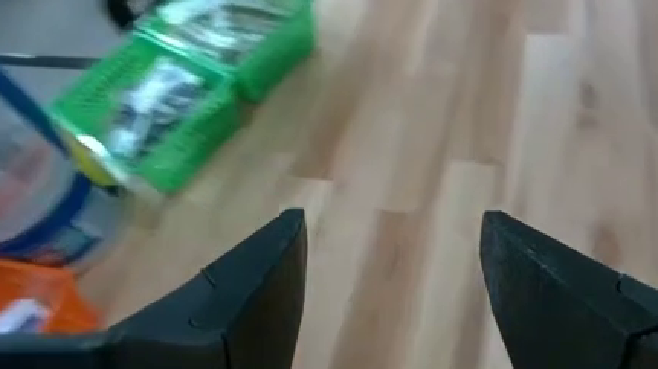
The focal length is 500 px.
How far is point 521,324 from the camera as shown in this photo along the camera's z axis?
86 millimetres

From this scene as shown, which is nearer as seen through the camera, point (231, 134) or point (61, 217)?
point (61, 217)

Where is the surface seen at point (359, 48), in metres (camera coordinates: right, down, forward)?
(0.030, -0.132, 0.469)

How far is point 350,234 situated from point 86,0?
272.5 centimetres

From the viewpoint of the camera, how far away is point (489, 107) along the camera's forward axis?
38.7cm

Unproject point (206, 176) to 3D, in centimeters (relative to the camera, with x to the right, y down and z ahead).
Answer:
(-10.4, -0.8, 42.9)

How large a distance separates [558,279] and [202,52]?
1.400 feet

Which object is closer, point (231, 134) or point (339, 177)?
point (339, 177)

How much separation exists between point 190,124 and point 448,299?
0.235 m

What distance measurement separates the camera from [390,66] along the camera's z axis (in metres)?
0.444

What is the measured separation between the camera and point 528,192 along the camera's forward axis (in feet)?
1.104

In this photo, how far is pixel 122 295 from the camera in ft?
1.259

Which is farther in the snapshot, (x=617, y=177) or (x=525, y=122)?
(x=525, y=122)

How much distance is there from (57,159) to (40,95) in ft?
6.945

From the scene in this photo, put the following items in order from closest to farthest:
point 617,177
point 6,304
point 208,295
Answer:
point 208,295, point 617,177, point 6,304

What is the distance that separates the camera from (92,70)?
46.4 cm

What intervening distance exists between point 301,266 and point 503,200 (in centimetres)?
27.1

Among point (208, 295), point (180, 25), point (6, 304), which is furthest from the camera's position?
point (180, 25)

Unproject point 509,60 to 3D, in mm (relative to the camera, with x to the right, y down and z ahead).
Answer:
(154, -106, 408)

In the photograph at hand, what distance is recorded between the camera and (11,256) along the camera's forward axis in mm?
364

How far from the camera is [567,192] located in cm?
32.8

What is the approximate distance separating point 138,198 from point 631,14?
45.3 centimetres

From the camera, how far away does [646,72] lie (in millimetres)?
364
